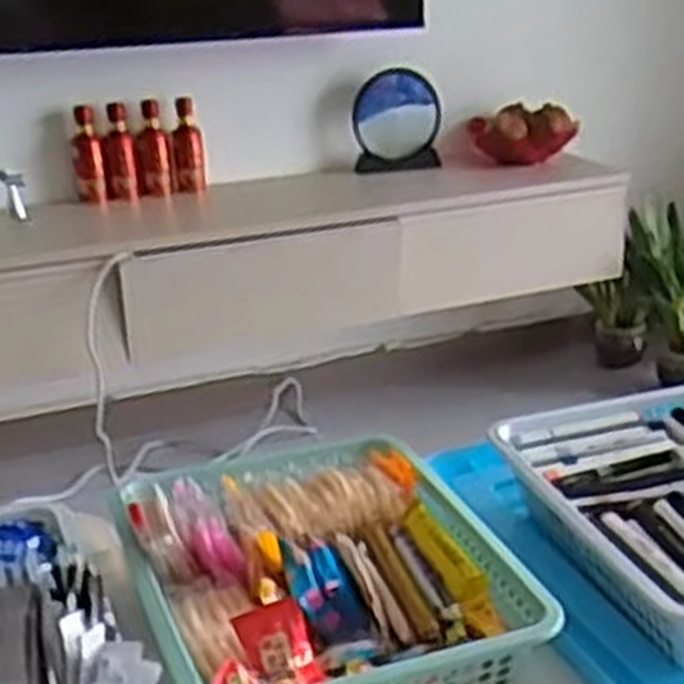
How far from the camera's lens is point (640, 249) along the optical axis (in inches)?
90.97

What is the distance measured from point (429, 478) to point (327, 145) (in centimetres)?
140.4

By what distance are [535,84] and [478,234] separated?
34.3 cm

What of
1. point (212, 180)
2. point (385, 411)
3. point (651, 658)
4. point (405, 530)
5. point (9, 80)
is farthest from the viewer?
point (385, 411)

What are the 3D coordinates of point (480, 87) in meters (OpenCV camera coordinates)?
(0.272, -0.492, 2.316)

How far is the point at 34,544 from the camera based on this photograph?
874mm

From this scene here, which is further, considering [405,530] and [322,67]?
[322,67]

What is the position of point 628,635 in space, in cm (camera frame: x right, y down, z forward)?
(21.5, 22.0, 84.3)

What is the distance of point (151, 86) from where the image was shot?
2.10 m

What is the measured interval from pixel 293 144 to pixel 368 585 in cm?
149.9

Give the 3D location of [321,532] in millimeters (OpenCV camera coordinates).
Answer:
(-16, 152, 922)

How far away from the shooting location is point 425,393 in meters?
2.48

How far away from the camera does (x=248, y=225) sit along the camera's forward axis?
2.26 meters

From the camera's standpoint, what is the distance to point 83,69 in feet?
6.73

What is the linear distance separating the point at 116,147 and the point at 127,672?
1549 mm

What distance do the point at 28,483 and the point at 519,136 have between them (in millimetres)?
1139

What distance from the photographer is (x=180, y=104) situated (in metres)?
2.12

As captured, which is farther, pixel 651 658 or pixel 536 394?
pixel 536 394

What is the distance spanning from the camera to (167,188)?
214.8 centimetres

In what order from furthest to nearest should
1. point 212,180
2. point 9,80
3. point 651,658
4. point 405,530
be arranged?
point 212,180 → point 9,80 → point 405,530 → point 651,658

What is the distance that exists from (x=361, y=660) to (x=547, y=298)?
1752 millimetres

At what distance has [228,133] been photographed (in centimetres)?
218.3

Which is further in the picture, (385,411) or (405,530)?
(385,411)
